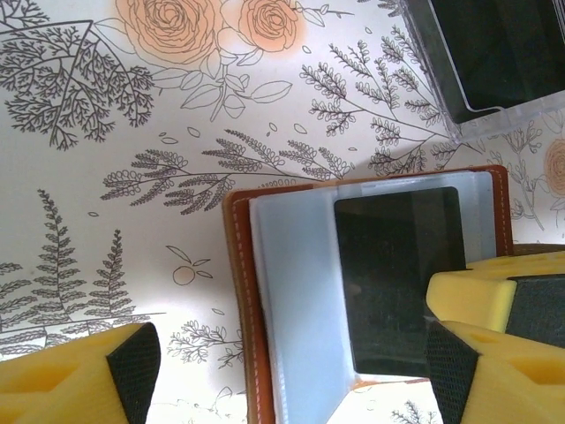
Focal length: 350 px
Prompt: If the arm picks up the flower-printed table covering located at <146, 108> and sets it down on the wallet located at <291, 291>, is its sideways motion in the image rightward? Return JSON.
Response: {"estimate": "yes"}

Prompt: Which way, right or left in the camera's view, would the wallet located at <291, 291> move if kicked on the side turned away from the flower-printed table covering located at <146, 108>? Return JSON.
Response: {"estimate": "left"}

